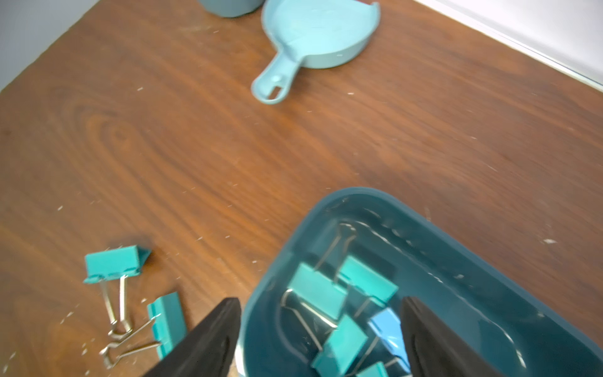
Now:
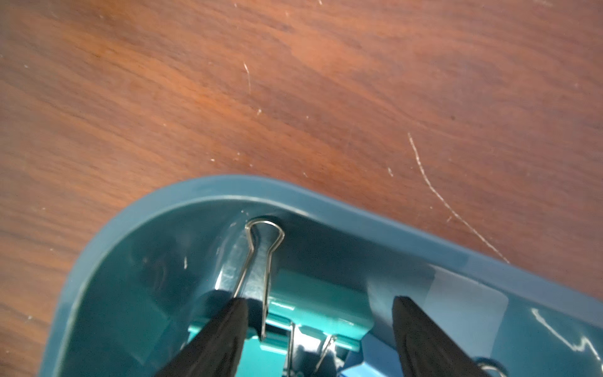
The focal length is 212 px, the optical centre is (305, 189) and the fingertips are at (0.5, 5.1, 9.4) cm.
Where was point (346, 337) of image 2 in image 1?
[378, 298]
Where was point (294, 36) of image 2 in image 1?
[380, 148]
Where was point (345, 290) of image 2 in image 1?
[381, 277]
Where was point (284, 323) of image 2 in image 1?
[347, 280]
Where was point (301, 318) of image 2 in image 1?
[356, 281]
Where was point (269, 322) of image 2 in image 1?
[339, 276]
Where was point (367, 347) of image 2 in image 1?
[387, 309]
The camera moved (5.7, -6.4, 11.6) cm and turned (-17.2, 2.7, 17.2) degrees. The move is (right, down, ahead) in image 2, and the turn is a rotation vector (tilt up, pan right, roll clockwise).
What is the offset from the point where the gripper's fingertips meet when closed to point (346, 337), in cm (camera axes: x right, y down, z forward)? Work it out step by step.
Match in image 1: (378, 298)
Lens distortion: small
Without the rotation = (378, 298) rotated by (17.2, -2.7, -17.2) degrees = (379, 205)
Disparity in y = 205 − 337 = -132 px
Pixels from centre = 205 − 189 = 16 px
Depth = (focal length × move down − pixels from centre × move ahead) / disparity = (212 × (-6.4) − 16 × 11.6) / (-132) = (-1356.8 − 185.6) / (-132) = -1542.4 / (-132) = 11.7 cm
Right of the camera ≈ 2.3 cm
Down from the camera ≈ 7.6 cm
Offset = (right, down, depth) − fingertips = (2.3, 7.6, 11.7) − (0.5, 5.1, 9.4) = (1.8, 2.5, 2.3) cm
Would closing now pinch that exact spot? no
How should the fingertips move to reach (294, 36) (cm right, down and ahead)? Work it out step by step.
Match in image 1: (380, 148)
Lens distortion: small
Without the rotation = (380, 148) rotated by (17.2, -2.7, -17.2) degrees = (351, 55)
Disparity in x = 351 − 294 = 57 px
Pixels from centre = 351 − 305 = 46 px
Depth = (focal length × move right − pixels from centre × move ahead) / disparity = (212 × 5.7 − 46 × 11.6) / 57 = (1208.4 − 533.6) / 57 = 674.8 / 57 = 11.8 cm
Right of the camera ≈ -0.6 cm
Down from the camera ≈ -7.9 cm
Offset = (right, down, depth) − fingertips = (-0.6, -7.9, 11.8) − (0.5, 5.1, 9.4) = (-1.1, -13.0, 2.4) cm
Would closing now pinch that exact spot? no
